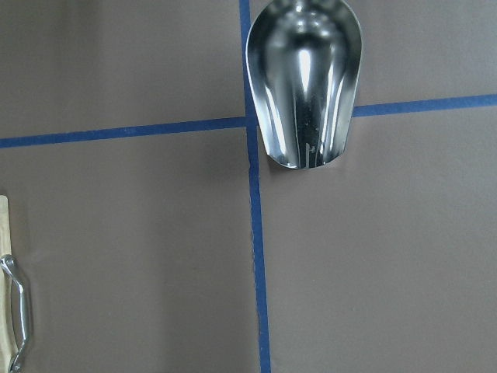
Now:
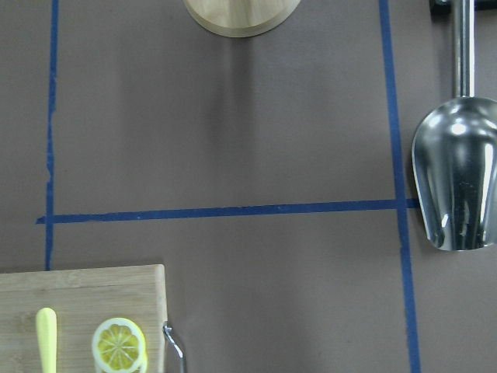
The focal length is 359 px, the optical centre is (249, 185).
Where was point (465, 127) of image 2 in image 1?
[303, 28]
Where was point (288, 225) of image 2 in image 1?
[135, 149]
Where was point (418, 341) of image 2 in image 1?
[265, 265]
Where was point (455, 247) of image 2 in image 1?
[300, 164]
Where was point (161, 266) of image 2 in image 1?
[4, 197]
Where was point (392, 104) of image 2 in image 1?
[244, 13]
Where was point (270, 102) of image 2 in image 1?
[116, 16]
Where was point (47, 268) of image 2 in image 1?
out of view
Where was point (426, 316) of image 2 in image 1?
[274, 239]
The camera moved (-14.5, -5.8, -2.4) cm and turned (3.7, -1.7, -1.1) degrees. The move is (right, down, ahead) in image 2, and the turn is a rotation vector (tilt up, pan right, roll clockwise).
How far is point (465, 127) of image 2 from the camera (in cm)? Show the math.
Match in image 1: (303, 28)
Lens distortion: small
Without the rotation = (303, 28) rotated by (-3.7, 1.7, 1.1) degrees = (315, 55)
Parallax in x = 315 - 465 = -150 px
Pixels from centre = 315 - 249 = 66 px
Depth = (focal length × move right - pixels from centre × move ahead) / parallax = (359 × (-14.5) - 66 × (-2.4)) / (-150) = (-5205.5 - (-158.4)) / (-150) = -5047.1 / (-150) = 33.6 cm
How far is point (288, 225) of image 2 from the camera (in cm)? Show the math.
Match in image 1: (135, 149)
Lens distortion: small
Without the rotation = (135, 149) rotated by (-3.7, 1.7, 1.1) degrees = (148, 170)
Parallax in x = 148 - 288 = -140 px
Pixels from centre = 148 - 249 = -101 px
Depth = (focal length × move right - pixels from centre × move ahead) / parallax = (359 × (-14.5) - (-101) × (-2.4)) / (-140) = (-5205.5 - 242.4) / (-140) = -5447.9 / (-140) = 38.9 cm
